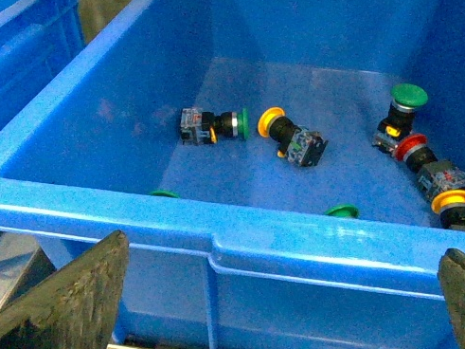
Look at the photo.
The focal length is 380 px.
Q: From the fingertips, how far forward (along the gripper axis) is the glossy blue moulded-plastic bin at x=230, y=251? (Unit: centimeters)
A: Roughly 2.9 cm.
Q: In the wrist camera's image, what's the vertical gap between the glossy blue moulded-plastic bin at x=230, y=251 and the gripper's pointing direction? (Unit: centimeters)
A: Down by 2.8 cm.
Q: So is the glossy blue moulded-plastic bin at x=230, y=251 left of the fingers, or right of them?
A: Left.
